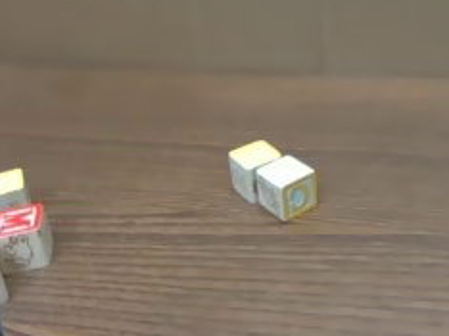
A speaker who always confuses left and right asks for 'the left one' of the small red-framed wooden cube near column 22, row 239 and the whitish block near column 286, row 177 in this picture. Which do they actually want, the small red-framed wooden cube near column 22, row 239 or the whitish block near column 286, row 177?
=> the whitish block
With only rightward moves allowed in the camera's view, which of the whitish block near column 286, row 177 or the small red-framed wooden cube near column 22, row 239 should be moved to close the gap between them?
=> the small red-framed wooden cube
